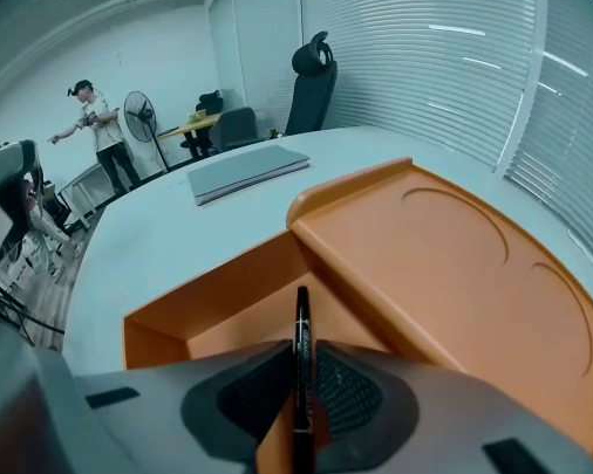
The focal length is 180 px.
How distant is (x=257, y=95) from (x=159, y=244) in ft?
6.162

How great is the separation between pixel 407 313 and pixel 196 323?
0.127m

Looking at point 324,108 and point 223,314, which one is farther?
point 324,108

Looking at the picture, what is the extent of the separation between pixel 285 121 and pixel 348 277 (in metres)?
1.541

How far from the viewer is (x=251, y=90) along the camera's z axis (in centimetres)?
150.8

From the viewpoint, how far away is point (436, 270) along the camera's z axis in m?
0.072

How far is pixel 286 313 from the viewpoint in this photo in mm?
124

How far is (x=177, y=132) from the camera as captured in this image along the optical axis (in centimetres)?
133.8

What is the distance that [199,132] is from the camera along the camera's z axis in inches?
75.90

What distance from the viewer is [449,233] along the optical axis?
88mm

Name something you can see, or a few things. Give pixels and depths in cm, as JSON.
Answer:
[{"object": "thin black pen", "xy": [301, 347], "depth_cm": 10.0}, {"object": "orange box", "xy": [438, 263], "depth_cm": 7.4}]

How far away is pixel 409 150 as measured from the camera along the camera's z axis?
0.440m

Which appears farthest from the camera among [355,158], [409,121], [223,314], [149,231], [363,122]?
[363,122]

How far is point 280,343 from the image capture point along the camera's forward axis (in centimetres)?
9.6

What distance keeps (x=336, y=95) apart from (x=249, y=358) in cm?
110.4

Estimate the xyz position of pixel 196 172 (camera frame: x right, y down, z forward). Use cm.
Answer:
(-21.1, -13.9, 34.0)

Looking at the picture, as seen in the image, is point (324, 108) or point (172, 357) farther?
point (324, 108)

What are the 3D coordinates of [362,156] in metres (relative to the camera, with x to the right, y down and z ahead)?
(0.152, -0.190, 0.382)
